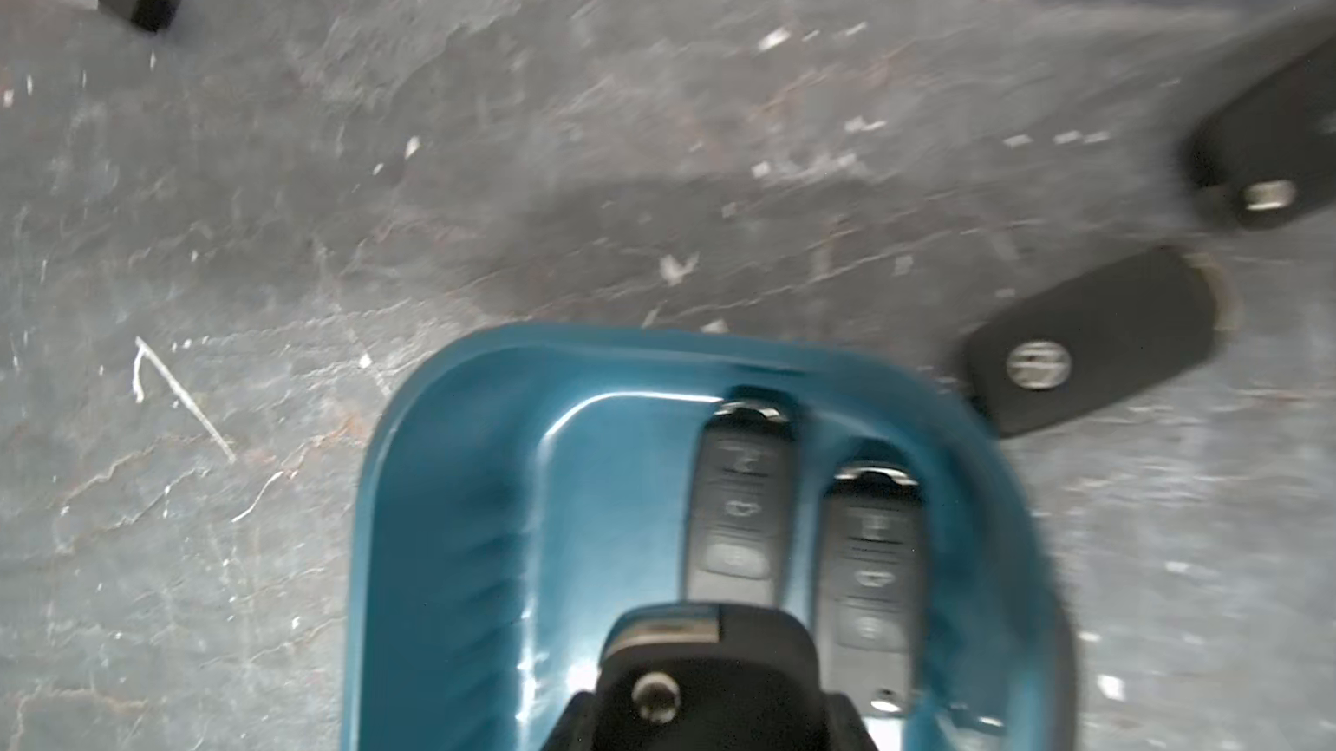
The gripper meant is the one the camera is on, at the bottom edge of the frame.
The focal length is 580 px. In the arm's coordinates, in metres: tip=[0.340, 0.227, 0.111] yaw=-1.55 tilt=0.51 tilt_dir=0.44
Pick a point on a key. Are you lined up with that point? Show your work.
Key: pixel (741, 513)
Going straight down, the gripper lands at: (722, 719)
Gap right in the picture ≈ -0.013 m (measured in the arm's xy plane; from this camera angle, the point appears right of the landing spot)
Gap up in the picture ≈ 0.015 m
Picture right, in the arm's axes = (cos(yaw), sin(yaw)) = (cos(-1.55), sin(-1.55)) = (0.021, -1.000)
Picture up, in the arm's axes = (-sin(yaw), cos(yaw)) = (1.000, 0.021)
Move = gap right * picture right + gap up * picture up = -0.013 * (0.021, -1.000) + 0.015 * (1.000, 0.021) = (0.015, 0.013) m
Goal = tip + move = (0.340, 0.227) + (0.015, 0.013) = (0.355, 0.240) m
Length of the move = sqrt(0.015^2 + 0.013^2) = 0.01985 m
Lined up (within 0.02 m)? 0.01985 < 0.02, so yes
